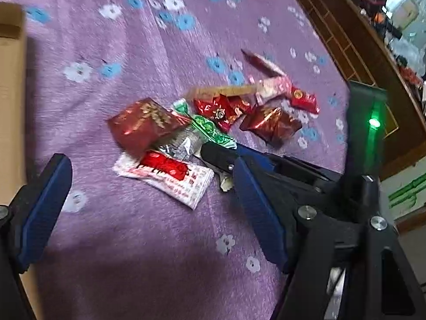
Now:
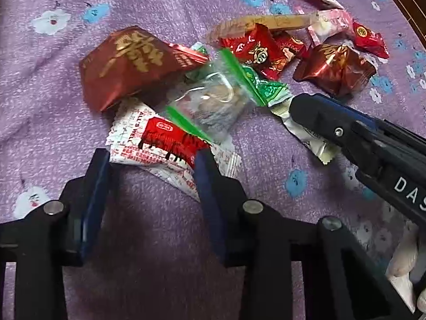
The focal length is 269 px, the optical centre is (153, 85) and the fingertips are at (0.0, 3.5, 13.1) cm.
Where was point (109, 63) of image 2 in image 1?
[140, 121]
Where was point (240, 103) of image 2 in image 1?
[201, 144]
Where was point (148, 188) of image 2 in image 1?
[144, 192]
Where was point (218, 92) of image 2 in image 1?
[190, 138]
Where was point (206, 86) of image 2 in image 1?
[184, 131]
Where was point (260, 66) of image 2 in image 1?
[218, 120]
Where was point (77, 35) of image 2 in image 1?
[99, 85]
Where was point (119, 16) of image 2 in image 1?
[127, 74]
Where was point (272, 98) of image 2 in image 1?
[223, 144]
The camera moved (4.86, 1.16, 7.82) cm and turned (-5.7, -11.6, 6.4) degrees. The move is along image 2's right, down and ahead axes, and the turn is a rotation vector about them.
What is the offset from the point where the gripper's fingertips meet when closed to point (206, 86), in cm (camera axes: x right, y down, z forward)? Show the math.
Match in image 1: (184, 131)
Lens distortion: small
Corrected for the turn = (184, 131) rotated by (5.7, 11.6, -6.4) degrees = (244, 98)
Shift in x = 244 − 206 = 38 px
Pixels from centre = 244 − 153 = 91 px
Depth = (focal length × move right − pixels from centre × move ahead) ÷ shift = (269 × 4.86 − 91 × 7.82) ÷ 38 = (1307.34 − 711.62) ÷ 38 = 595.72 ÷ 38 = 15.7 cm
Right of the camera = (x − centre x) × depth ÷ focal length = (206 − 153) × 15.7 ÷ 269 = 3.1 cm
Down from the camera = (y − centre y) × depth ÷ focal length = (86 − 85) × 15.7 ÷ 269 = 0.1 cm
Offset = (right, down, depth) − fingertips = (3.1, 0.1, 15.7) − (0.0, 3.5, 13.1) = (3.1, -3.4, 2.6) cm
Between the fingers? no
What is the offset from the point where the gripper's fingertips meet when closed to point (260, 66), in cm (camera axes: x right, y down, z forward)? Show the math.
Match in image 1: (218, 120)
Lens distortion: too large to triangulate
Depth ≈ 16.7 cm
Right of the camera ≈ 7.0 cm
Down from the camera ≈ -1.2 cm
Offset = (right, down, depth) − fingertips = (7.0, -1.2, 16.7) − (0.0, 3.5, 13.1) = (7.0, -4.7, 3.6) cm
Between the fingers? no
